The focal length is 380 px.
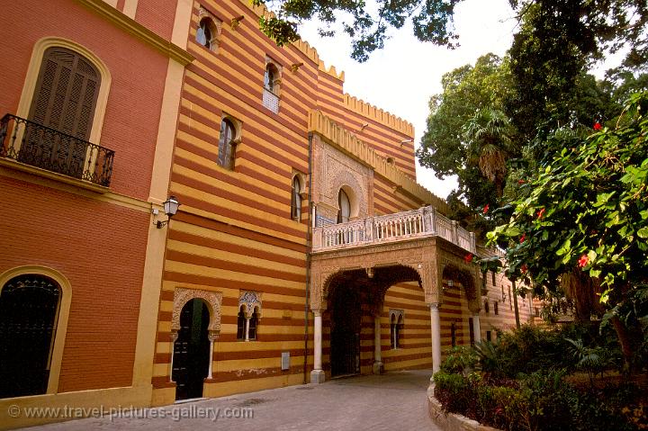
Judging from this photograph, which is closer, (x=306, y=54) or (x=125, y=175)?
(x=125, y=175)

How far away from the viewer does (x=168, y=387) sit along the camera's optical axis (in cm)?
936

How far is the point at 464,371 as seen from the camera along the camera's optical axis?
9.22 metres

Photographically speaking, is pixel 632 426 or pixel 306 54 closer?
pixel 632 426

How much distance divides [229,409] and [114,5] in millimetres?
10325

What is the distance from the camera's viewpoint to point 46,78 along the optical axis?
8281 millimetres

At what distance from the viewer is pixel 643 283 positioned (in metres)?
5.32

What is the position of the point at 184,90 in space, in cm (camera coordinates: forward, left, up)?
(1115, 406, 365)

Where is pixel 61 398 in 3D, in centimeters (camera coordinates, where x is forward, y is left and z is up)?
(747, 513, -358)

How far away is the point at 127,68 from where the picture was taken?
9758 mm

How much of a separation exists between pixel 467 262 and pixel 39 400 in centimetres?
1262

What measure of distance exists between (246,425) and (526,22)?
37.4 feet

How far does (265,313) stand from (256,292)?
744mm

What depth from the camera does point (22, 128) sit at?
7.60 meters

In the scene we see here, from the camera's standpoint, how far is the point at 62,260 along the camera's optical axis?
790 cm

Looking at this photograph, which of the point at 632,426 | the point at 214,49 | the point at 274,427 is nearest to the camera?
the point at 632,426

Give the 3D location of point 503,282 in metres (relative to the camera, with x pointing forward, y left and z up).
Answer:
(30.06, -14.14, -5.25)

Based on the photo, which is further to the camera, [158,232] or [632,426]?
[158,232]

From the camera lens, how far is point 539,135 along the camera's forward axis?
7465 mm

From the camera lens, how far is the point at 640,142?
3.96 meters

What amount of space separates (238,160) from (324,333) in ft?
23.6

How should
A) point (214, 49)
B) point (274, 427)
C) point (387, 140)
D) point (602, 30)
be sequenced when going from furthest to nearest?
1. point (387, 140)
2. point (214, 49)
3. point (602, 30)
4. point (274, 427)

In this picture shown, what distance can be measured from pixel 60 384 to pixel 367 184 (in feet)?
44.4
